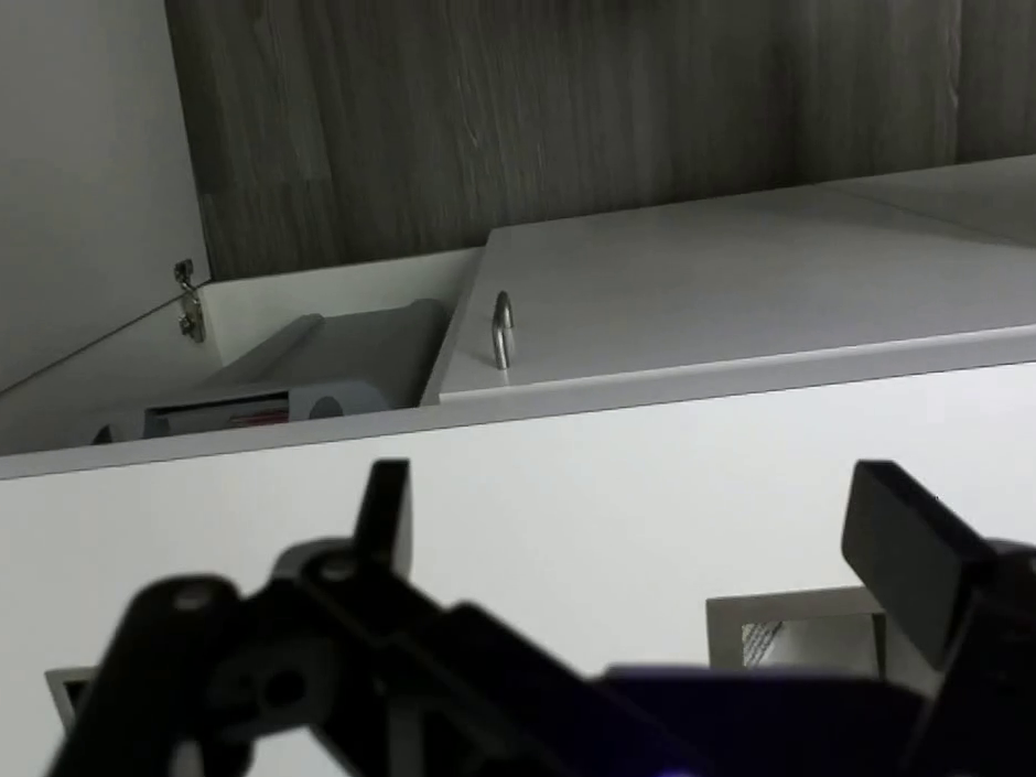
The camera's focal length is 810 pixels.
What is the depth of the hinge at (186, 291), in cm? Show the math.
Actual span ≈ 11.3 cm
Edges: (182, 261), (194, 340)
Span in pixels = √((194 − 182)² + (340 − 261)²) = 80 px
Depth = focal length × actual span ÷ span in pixels = 810 × 11.3 ÷ 80 = 114.4 cm
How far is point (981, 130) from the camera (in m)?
1.198
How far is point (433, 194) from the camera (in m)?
1.286
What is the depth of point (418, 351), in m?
0.935
